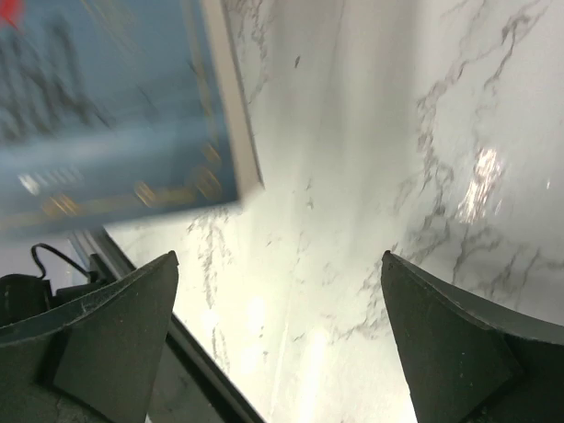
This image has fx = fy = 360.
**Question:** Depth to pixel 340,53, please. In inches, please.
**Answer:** 7.2 in.

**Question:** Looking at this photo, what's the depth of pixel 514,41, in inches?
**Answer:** 4.9 in.

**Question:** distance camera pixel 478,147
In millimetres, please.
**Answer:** 136 mm.

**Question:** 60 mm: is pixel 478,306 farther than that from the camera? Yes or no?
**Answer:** Yes.

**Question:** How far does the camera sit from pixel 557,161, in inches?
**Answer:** 4.6 in.

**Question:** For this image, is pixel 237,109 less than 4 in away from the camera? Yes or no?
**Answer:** No.

